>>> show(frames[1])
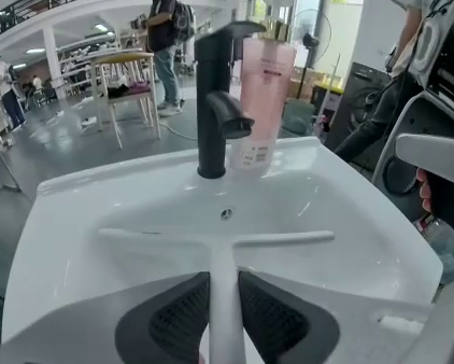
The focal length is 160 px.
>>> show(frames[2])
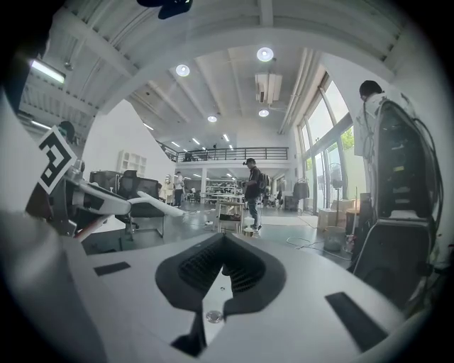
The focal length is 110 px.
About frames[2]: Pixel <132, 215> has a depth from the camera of 116.5 cm.
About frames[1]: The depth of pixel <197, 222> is 21.7 cm.
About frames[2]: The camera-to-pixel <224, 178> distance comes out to 690.6 cm.
